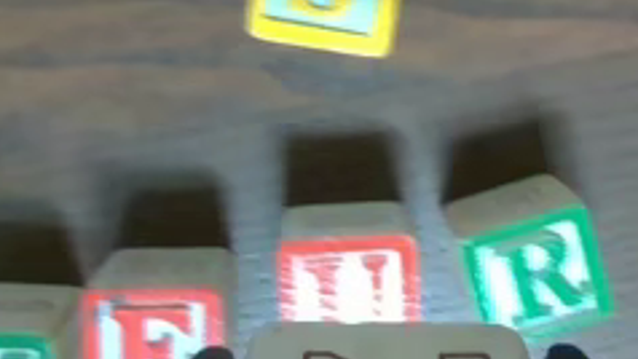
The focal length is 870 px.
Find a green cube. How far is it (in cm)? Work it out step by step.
Pixel: (518, 223)
Edges: (470, 280), (595, 240)
Size in the image = √((595 - 470)² + (280 - 240)²) = 131 px
Real size ≈ 2.9 cm
Distance = focal length × real size / size in the image = 870 × 2.9 / 131 = 19.3 cm
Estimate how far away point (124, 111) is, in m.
0.21
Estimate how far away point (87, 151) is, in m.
0.21
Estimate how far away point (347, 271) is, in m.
0.19
